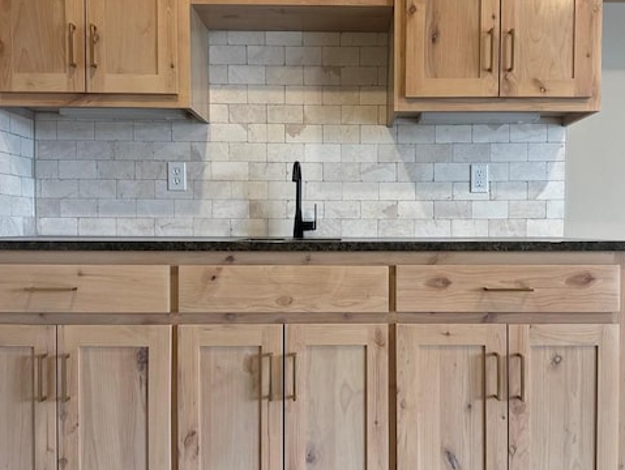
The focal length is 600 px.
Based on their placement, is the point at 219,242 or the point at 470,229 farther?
the point at 470,229

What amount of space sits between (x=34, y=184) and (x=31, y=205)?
0.09m

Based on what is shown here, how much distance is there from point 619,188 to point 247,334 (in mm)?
1635

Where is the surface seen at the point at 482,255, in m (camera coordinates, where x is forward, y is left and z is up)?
(1.78, -0.51, -0.06)

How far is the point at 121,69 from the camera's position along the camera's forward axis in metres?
2.08

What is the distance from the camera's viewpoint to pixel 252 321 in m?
1.81

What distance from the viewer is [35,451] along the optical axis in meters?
1.83

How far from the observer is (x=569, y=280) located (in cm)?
177

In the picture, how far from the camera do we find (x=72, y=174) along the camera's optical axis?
8.08ft

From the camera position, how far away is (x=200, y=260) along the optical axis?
182cm

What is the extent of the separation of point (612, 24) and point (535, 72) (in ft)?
2.17

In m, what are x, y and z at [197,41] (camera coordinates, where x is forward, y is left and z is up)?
(2.22, 0.42, 0.70)

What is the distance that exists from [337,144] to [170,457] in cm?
130

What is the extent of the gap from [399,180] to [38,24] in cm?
140

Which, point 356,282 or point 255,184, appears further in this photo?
point 255,184

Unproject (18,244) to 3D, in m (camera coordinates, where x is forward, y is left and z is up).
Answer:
(1.81, 0.86, -0.03)

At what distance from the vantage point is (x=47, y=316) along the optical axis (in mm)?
1828

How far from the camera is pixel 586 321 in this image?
177 cm

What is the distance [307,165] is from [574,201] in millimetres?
1098

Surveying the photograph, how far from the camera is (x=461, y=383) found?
1.79 meters

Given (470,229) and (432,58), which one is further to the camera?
(470,229)
